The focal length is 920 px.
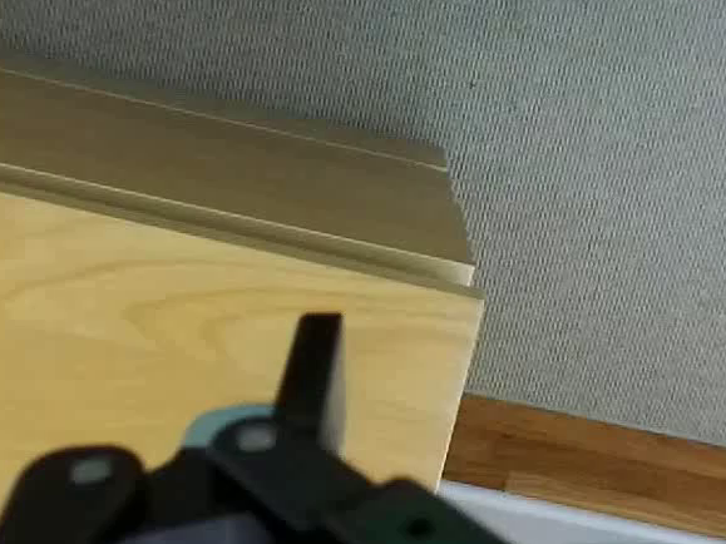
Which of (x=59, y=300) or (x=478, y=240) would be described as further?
(x=478, y=240)

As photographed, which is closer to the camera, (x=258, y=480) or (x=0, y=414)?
(x=258, y=480)

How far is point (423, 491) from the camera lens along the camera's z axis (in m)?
0.10

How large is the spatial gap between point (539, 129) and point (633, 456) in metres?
0.49

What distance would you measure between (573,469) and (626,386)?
144mm

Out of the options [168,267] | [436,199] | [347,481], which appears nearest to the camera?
[347,481]

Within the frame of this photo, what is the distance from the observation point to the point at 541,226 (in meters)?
1.23

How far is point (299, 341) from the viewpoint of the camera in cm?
14.6

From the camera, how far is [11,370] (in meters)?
0.50

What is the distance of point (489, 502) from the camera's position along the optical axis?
1.34 metres

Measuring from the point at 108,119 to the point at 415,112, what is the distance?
1.880 feet

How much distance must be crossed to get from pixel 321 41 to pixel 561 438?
2.123 feet

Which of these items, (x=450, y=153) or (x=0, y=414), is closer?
(x=0, y=414)

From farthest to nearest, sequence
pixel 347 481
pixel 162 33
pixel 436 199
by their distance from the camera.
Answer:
pixel 162 33
pixel 436 199
pixel 347 481

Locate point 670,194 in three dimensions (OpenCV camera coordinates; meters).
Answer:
(0.412, -0.103, 1.210)

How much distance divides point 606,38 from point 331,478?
1149 millimetres

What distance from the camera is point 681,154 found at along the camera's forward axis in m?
1.19

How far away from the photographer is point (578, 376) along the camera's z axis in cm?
129.1

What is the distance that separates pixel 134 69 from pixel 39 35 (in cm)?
13.0

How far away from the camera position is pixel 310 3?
117.9cm

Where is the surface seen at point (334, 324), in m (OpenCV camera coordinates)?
(-0.004, 0.008, 0.148)

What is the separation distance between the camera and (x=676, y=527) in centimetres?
133.2

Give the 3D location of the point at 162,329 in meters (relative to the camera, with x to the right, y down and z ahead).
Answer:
(-0.104, 0.030, 0.488)
